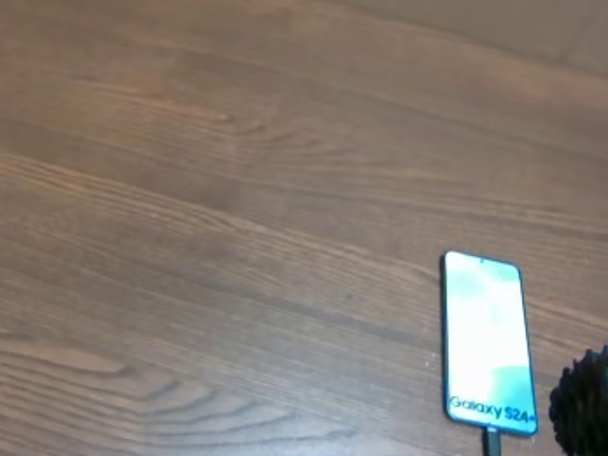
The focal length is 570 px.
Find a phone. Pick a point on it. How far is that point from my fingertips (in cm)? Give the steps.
Where the fingertips would meet: at (244, 394), depth: about 9.5 cm
Phone: at (487, 367), depth: about 47.9 cm
Ahead = object depth - fingertip depth = 47.9 - 9.5 = 38.4 cm
Right of the fingertips: about 20.1 cm
Down from the fingertips: about 11.4 cm
Distance = sqrt(ahead^2 + right^2 + down^2) = sqrt(38.4^2 + 20.1^2 + 11.4^2) = 44.8 cm
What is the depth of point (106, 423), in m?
0.416
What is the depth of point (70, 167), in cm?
54.0
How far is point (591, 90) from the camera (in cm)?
72.9
